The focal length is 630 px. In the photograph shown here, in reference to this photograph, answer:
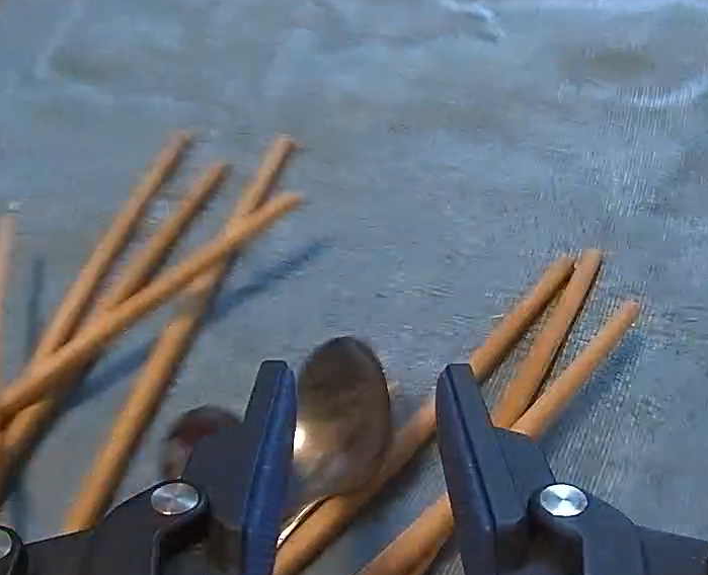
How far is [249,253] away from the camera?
7.96 inches

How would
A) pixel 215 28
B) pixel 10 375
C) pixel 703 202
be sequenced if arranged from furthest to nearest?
pixel 215 28, pixel 10 375, pixel 703 202

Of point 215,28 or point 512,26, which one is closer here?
point 512,26

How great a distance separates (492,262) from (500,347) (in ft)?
0.093

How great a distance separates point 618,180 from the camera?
0.577 ft

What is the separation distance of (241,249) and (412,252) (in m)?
0.058

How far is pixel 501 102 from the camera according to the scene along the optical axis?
20.4cm

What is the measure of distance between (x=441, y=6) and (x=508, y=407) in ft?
0.562

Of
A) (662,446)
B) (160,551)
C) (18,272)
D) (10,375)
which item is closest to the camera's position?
(160,551)

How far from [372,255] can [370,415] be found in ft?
0.205

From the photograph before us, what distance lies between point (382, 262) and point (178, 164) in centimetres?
9.9

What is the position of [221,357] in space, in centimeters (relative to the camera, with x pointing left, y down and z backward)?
(4.0, 2.2, -18.5)

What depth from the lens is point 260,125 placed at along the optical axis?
0.760 ft

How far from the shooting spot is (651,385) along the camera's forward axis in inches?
5.71

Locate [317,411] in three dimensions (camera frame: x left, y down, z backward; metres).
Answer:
(0.008, 0.029, -0.142)

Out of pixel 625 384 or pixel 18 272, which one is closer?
pixel 625 384

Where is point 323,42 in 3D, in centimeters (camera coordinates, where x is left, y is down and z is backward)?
(1.3, -10.3, -24.8)

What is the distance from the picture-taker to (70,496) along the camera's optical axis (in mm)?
174

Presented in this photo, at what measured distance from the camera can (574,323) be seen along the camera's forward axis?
159 millimetres

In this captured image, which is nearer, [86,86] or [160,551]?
[160,551]

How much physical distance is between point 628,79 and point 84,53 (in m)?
0.278

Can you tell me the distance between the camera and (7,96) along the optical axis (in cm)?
31.1

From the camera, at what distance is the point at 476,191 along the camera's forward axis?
189 millimetres
